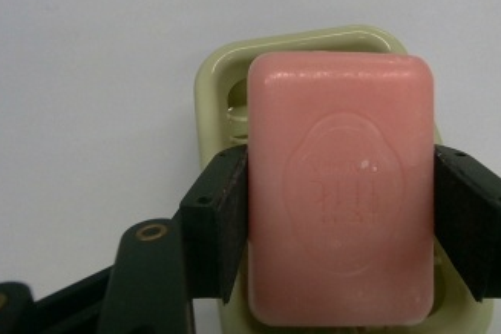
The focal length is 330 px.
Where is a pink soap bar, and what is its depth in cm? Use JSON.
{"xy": [342, 108], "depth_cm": 8.0}
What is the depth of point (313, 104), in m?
0.080
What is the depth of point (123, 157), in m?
0.145
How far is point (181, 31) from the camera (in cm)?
16.9
